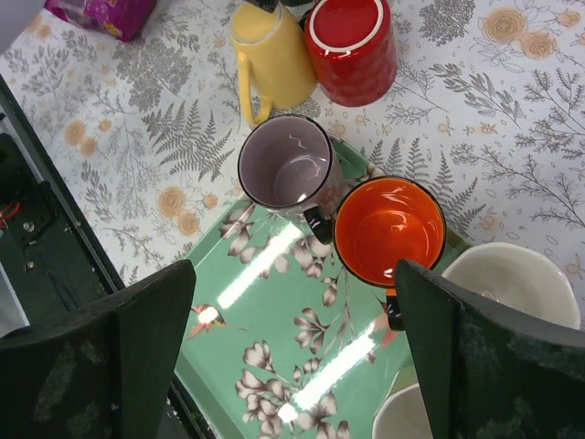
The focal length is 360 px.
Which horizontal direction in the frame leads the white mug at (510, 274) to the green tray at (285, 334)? left
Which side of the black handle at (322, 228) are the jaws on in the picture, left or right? left
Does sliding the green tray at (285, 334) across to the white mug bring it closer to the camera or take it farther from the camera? closer
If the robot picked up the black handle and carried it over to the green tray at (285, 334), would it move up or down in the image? down
